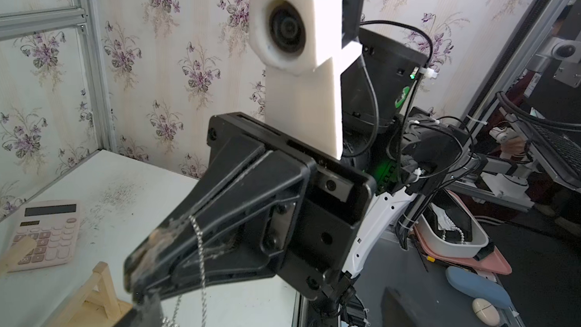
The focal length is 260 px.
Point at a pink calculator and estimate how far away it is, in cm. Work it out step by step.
Pixel: (49, 221)
Opposite edges: (44, 201), (44, 266)
Size in pixels = 266 - 201 = 65 px
Actual size: about 15.0 cm
Distance = focal length * actual size / size in pixels = 260 * 15.0 / 65 = 60.0 cm
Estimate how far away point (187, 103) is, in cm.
80.4
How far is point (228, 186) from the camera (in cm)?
11.6
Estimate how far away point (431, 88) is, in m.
0.653
